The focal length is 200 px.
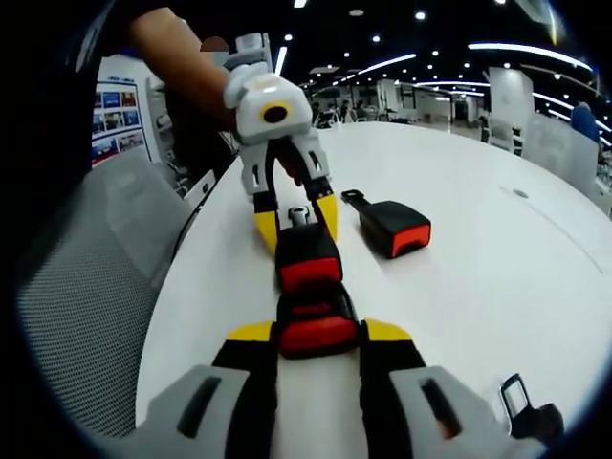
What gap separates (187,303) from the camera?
161 millimetres

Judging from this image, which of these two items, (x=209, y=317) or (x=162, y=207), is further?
(x=162, y=207)

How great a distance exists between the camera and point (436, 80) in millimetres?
3665

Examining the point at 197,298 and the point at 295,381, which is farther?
the point at 197,298

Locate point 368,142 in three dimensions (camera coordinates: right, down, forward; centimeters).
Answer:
(19.9, -31.8, 65.0)

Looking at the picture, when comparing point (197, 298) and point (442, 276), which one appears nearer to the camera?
point (442, 276)

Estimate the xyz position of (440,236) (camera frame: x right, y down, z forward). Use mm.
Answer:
(138, 5, 187)

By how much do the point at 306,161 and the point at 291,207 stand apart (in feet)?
0.329

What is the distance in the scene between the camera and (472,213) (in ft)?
0.685

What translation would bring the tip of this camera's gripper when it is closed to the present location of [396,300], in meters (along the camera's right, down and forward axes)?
(0.059, -0.009, 0.011)

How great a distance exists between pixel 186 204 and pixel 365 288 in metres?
0.359

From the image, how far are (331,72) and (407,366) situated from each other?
670.6cm

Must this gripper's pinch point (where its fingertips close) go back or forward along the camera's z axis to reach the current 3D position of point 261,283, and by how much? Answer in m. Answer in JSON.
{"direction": "forward", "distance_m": 0.050}

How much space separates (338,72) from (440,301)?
6651 millimetres

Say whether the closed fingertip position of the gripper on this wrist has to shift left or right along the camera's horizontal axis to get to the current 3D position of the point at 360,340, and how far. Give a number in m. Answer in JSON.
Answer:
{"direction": "right", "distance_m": 0.022}

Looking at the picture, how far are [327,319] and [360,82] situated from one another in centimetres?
660.5

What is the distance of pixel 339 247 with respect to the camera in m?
0.201

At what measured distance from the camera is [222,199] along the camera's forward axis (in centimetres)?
38.7

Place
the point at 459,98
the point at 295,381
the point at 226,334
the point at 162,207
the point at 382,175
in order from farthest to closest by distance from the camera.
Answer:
1. the point at 459,98
2. the point at 382,175
3. the point at 162,207
4. the point at 226,334
5. the point at 295,381

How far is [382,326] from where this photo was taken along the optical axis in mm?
93

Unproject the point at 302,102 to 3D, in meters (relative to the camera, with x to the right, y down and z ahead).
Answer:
(-0.010, -0.123, 0.163)

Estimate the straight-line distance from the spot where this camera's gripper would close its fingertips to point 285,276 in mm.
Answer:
42

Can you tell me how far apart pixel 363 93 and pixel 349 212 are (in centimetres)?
633.9

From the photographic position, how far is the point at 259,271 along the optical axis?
0.623ft

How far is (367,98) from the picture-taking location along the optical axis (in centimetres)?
487.3

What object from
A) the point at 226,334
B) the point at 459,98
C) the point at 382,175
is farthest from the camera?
the point at 459,98

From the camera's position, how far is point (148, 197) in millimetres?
233
